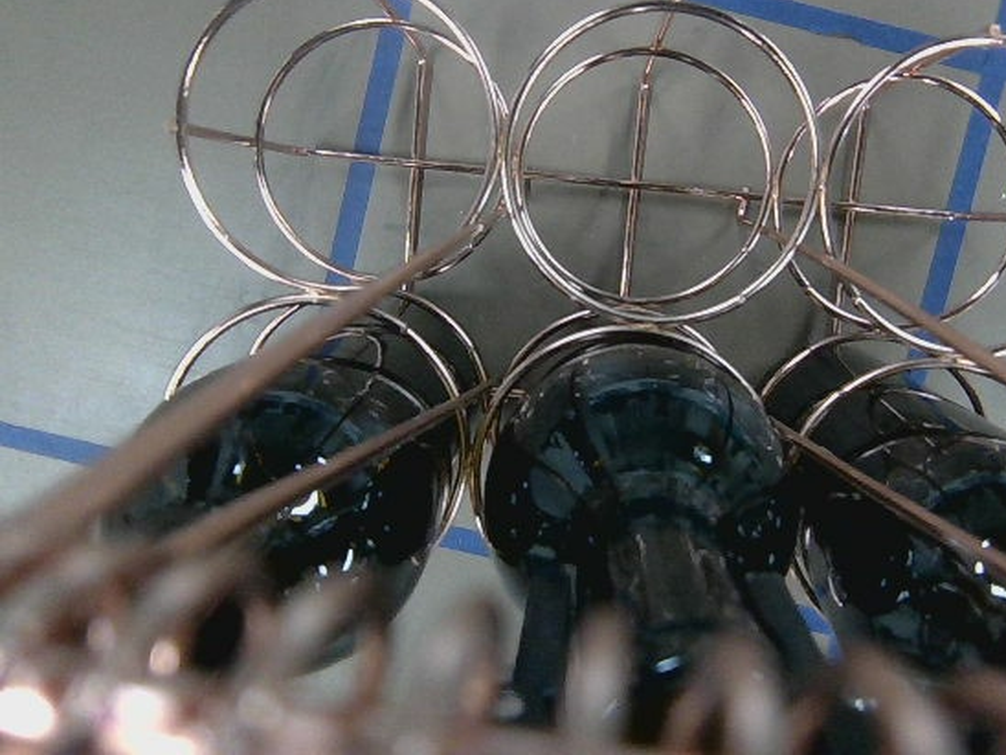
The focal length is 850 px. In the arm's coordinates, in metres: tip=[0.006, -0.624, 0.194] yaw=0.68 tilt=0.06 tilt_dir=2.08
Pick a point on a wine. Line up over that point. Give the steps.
Wine: at (887, 585)
Spot straight below the gripper: (617, 442)
Error right in the image ≈ 0.057 m
Error up in the image ≈ -0.005 m
Image right, in the arm's axes = (cos(yaw), sin(yaw)) = (cos(0.68), sin(0.68)) = (0.778, 0.629)
Image up, in the arm's axes = (-sin(yaw), cos(yaw)) = (-0.629, 0.778)
Move = error right × image right + error up × image up = 0.057 × (0.778, 0.629) + (-0.005) × (-0.629, 0.778) = (0.047, 0.032) m
Goal = tip + move = (0.006, -0.624) + (0.047, 0.032) = (0.053, -0.592) m
Distance to move = √(0.047² + 0.032²) = 0.057 m
Already lined up (within 0.02 m)? 0.057 ≥ 0.02, so no
